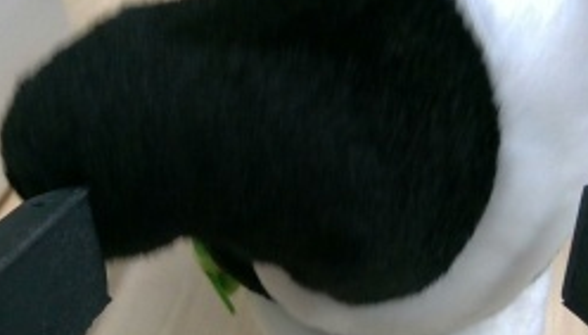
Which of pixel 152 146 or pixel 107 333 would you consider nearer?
pixel 152 146

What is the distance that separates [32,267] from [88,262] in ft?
0.055

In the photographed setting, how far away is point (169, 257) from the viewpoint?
27.1 centimetres

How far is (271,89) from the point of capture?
9.0cm

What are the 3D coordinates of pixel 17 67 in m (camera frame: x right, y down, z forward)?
(-0.141, -0.051, 0.260)

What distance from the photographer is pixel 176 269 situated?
267 millimetres

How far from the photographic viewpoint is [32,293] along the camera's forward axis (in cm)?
6.7

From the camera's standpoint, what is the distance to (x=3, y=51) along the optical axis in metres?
0.248

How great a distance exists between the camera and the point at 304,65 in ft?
0.301

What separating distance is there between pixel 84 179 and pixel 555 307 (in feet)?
0.853

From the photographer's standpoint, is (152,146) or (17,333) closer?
(17,333)

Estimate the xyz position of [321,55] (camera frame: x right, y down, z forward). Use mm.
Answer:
(5, -20, 92)

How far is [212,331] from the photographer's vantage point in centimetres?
25.0

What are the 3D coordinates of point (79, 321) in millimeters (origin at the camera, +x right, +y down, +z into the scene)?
(-34, 24, 81)

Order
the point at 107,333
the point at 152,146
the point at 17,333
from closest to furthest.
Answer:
the point at 17,333 → the point at 152,146 → the point at 107,333

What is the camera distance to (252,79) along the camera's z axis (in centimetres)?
9.0

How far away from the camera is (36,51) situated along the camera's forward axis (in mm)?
272

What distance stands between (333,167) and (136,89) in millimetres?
38

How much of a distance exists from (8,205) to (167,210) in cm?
22.6

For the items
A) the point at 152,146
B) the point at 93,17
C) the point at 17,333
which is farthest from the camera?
the point at 93,17

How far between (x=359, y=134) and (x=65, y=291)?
0.176 ft
